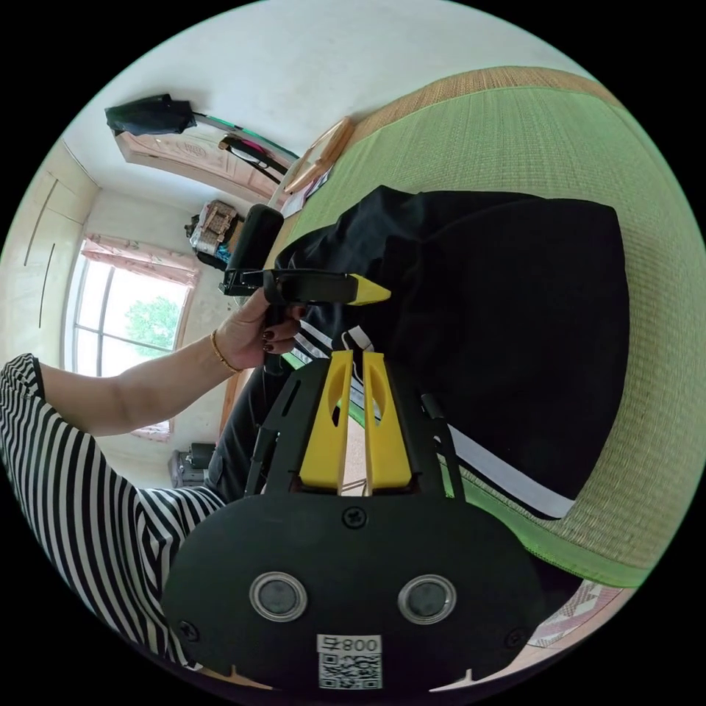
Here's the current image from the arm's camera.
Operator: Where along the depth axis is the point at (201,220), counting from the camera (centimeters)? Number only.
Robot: 159.8
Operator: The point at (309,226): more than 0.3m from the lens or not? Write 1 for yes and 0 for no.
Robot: 1
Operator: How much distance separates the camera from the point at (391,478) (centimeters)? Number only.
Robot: 6.1
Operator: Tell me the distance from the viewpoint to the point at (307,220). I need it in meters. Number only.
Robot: 0.603
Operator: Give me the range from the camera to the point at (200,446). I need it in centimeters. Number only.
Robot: 293.4
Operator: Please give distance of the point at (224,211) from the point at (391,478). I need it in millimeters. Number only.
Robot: 2833
